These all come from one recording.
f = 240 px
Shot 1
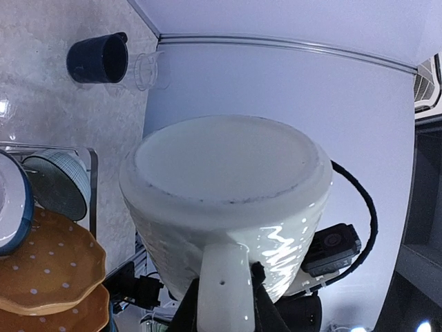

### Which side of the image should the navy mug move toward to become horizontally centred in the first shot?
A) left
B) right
B

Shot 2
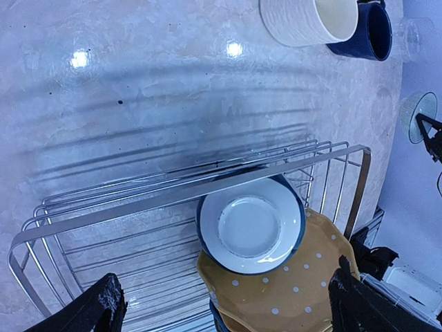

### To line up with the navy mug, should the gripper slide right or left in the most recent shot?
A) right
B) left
A

